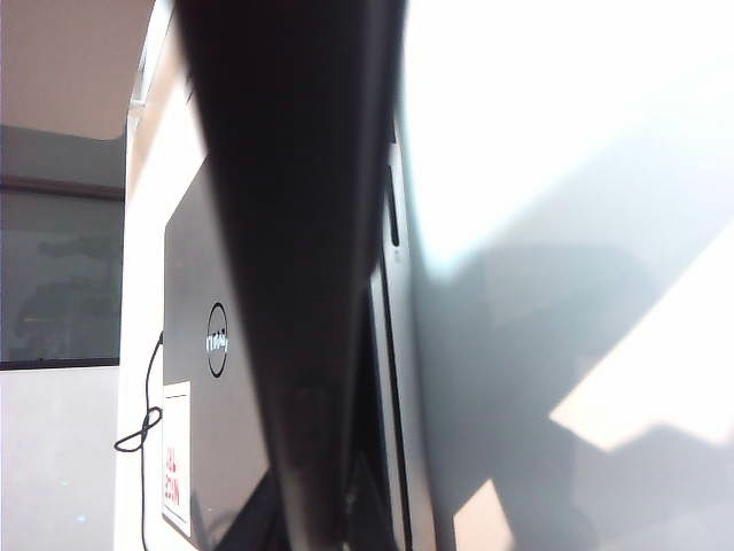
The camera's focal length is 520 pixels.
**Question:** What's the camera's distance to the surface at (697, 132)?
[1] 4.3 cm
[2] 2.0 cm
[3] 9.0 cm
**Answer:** [3]

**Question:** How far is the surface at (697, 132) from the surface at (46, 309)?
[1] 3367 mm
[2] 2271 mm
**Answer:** [1]

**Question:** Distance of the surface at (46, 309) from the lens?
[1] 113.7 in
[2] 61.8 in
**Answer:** [1]

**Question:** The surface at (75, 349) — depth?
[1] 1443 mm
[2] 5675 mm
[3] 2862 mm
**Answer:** [3]

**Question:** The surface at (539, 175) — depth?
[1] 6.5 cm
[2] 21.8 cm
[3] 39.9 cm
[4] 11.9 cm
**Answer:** [4]

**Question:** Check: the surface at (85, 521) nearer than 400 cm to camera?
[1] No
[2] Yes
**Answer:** [2]

